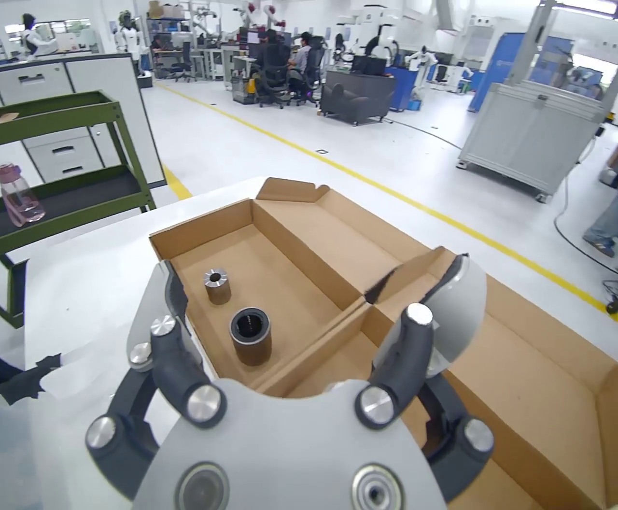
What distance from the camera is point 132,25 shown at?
3.96 m

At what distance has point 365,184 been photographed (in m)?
1.94

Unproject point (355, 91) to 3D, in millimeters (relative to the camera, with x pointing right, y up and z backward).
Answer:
(749, 2059, -2955)

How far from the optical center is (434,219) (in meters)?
1.60

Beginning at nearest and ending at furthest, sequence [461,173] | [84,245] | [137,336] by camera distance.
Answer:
[137,336]
[84,245]
[461,173]

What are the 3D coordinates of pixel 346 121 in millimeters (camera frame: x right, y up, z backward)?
(703, 1848, -3334)

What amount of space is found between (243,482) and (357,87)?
3647 millimetres

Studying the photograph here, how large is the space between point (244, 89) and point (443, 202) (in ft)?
11.67

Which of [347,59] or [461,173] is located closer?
[461,173]

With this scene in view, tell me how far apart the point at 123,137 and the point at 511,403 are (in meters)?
1.10

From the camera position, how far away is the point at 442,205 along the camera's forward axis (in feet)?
5.73

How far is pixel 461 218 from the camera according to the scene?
1629 mm

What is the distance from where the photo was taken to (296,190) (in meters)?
0.56

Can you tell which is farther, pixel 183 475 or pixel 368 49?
pixel 368 49

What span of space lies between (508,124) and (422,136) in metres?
1.22

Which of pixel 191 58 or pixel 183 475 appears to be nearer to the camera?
pixel 183 475

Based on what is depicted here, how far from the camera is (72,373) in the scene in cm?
30.1

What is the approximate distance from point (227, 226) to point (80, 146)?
1656 mm

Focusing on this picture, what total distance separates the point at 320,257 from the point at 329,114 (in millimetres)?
3833

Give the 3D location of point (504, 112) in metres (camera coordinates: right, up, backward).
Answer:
(1.824, 1.187, -1.860)

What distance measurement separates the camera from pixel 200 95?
4.09m

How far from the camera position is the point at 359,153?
96.31 inches

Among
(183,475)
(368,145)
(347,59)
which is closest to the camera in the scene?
(183,475)
